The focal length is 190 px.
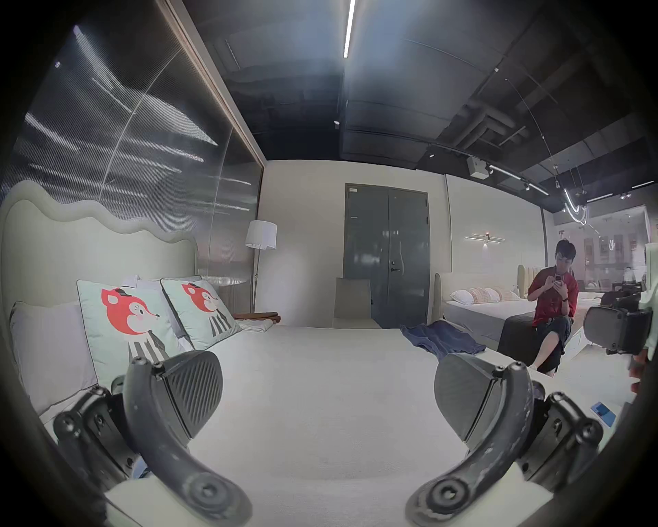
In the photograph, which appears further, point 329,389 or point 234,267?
point 234,267

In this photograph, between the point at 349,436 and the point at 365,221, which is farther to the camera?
the point at 365,221

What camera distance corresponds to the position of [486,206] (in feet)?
9.732

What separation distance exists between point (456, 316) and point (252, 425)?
9.005ft

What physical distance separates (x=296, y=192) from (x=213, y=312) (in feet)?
8.090

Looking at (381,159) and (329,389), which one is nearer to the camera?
(329,389)

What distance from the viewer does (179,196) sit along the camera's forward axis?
1.141 meters

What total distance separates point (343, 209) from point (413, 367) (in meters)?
2.585

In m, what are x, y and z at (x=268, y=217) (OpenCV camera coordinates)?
(-0.948, -0.729, 2.891)

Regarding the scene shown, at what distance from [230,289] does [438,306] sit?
9.802ft

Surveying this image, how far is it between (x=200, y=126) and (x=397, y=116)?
2141mm

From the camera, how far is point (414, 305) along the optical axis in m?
2.911

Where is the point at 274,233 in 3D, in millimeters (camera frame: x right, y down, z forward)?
(-645, -359, 2237)

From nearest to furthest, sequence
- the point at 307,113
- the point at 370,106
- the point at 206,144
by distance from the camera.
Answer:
the point at 206,144 → the point at 370,106 → the point at 307,113

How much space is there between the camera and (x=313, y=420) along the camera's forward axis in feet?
1.316

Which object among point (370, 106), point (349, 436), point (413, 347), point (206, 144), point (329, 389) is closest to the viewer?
point (349, 436)

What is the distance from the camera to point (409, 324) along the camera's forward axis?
2.906 m

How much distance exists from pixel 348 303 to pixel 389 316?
129.8 centimetres

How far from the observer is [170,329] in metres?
0.561

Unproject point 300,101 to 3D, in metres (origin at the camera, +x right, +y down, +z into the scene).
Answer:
(-0.469, -2.698, 2.475)

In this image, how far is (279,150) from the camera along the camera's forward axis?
9.818ft

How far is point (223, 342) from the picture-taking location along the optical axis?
86.1 cm

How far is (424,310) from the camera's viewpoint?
2911 mm
